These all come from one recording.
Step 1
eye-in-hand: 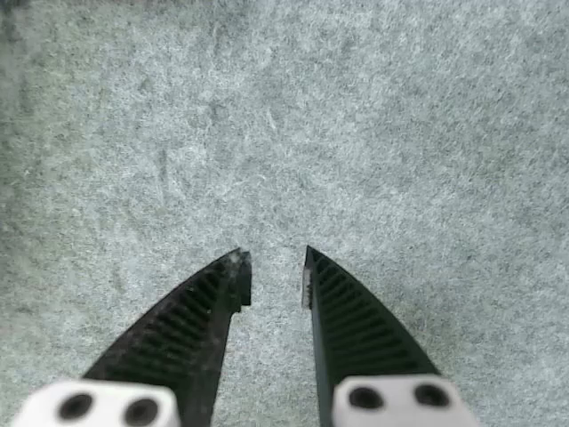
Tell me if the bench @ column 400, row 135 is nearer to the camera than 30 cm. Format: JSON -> {"result": true}
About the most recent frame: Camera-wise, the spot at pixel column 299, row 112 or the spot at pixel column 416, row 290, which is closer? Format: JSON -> {"result": "spot at pixel column 299, row 112"}
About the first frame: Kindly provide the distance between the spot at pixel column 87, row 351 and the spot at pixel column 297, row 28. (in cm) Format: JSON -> {"result_cm": 21.0}
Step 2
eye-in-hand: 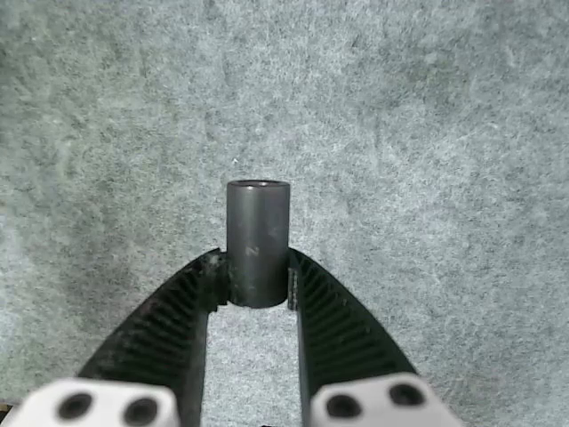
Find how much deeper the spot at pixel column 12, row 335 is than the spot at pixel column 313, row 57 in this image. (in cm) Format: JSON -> {"result_cm": 8.2}
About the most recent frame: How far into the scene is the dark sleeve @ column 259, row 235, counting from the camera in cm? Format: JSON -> {"result_cm": 11.9}
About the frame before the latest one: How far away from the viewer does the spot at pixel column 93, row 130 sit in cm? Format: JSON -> {"result_cm": 19.1}
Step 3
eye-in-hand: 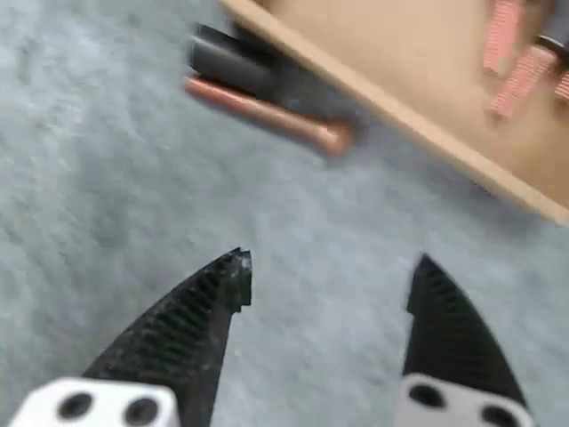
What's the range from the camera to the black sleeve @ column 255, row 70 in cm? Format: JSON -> {"result_cm": 16.1}
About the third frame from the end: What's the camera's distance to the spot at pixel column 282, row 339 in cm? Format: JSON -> {"result_cm": 23.5}
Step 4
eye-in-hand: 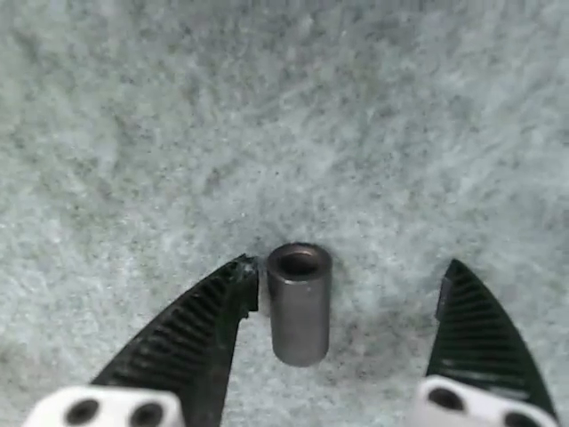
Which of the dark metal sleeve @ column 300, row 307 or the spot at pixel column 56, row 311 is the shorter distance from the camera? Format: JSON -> {"result": "dark metal sleeve @ column 300, row 307"}
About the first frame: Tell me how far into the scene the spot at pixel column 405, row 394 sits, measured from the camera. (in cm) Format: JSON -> {"result_cm": 7.7}
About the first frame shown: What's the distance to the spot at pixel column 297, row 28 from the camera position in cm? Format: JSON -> {"result_cm": 18.0}
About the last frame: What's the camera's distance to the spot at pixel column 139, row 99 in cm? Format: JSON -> {"result_cm": 10.1}
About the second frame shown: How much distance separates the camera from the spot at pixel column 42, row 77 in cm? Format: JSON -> {"result_cm": 17.6}
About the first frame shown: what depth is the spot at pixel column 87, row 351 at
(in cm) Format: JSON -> {"result_cm": 23.5}
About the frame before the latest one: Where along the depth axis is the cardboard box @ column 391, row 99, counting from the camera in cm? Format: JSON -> {"result_cm": 14.2}
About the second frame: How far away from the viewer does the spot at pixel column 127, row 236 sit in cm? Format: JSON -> {"result_cm": 21.1}
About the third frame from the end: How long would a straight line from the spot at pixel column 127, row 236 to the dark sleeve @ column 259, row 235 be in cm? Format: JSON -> {"result_cm": 11.8}
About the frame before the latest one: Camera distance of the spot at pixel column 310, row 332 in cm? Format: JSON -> {"result_cm": 20.3}
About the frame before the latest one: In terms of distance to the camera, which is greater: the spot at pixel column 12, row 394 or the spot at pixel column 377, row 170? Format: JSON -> {"result": "spot at pixel column 12, row 394"}
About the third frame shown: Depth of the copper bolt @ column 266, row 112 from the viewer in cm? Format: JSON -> {"result_cm": 16.9}
